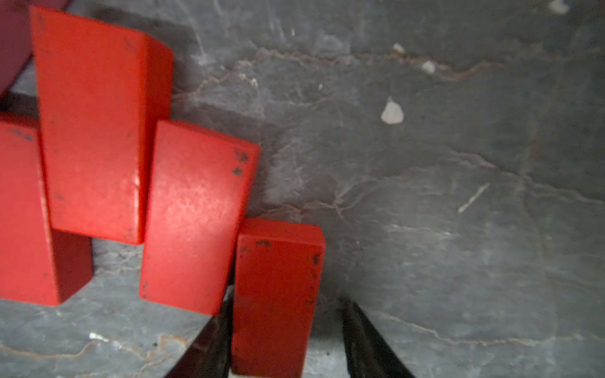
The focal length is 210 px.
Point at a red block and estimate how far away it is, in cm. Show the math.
Location: (274, 294)
Edge pixels: (234, 294), (315, 305)
Span in the image = √((315 - 234)² + (305 - 294)²) = 82 px
Actual span ≈ 2.9 cm
Depth = focal length · actual span / span in the image = 210 · 2.9 / 82 = 7.4 cm
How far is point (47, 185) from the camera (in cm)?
6.7
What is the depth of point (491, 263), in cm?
9.0
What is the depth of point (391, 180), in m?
0.081
